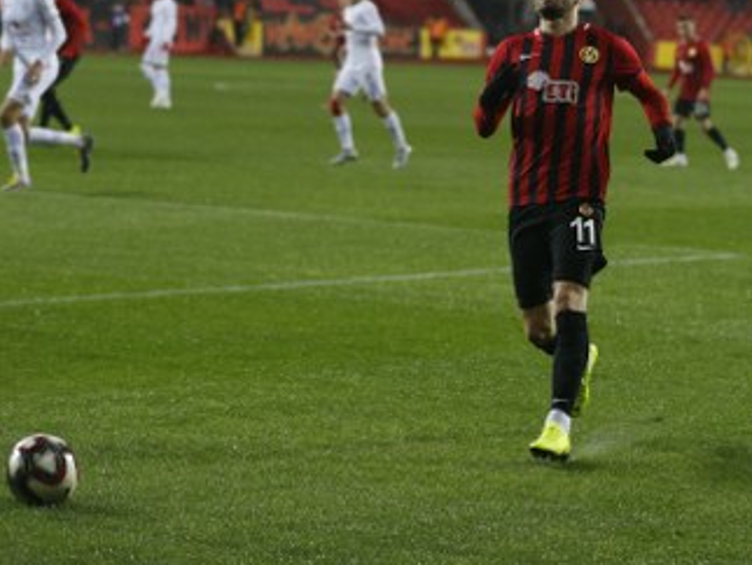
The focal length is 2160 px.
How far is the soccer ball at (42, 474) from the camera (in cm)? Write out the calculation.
Endpoints: (42, 433), (42, 506)
Real span ~ 28.3 cm
Span in the image = 506 - 433 = 73 px
Distance from the camera = focal length * real span / span in the image = 2160 * 28.3 / 73 = 837.4 cm
